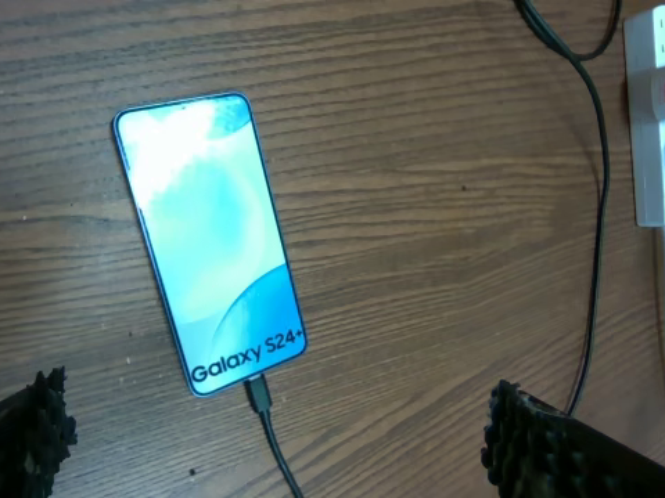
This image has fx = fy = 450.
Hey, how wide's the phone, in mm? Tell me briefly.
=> Somewhere near 74 mm.
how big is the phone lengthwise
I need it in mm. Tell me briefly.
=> Maybe 157 mm.
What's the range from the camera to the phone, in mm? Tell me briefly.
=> Estimated at 240 mm.
